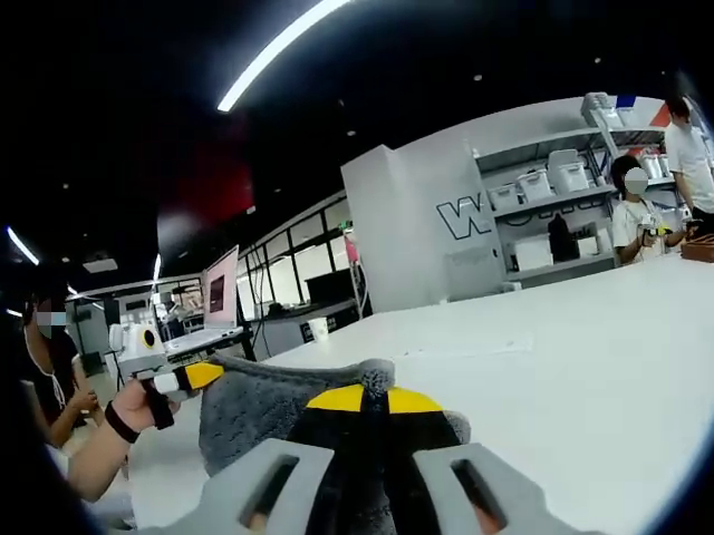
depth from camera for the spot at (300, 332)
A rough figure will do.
Approx. 7 ft

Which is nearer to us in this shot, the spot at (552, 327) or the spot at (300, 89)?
The spot at (552, 327)

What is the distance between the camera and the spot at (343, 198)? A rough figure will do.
Approx. 13 ft

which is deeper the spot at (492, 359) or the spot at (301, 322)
The spot at (301, 322)

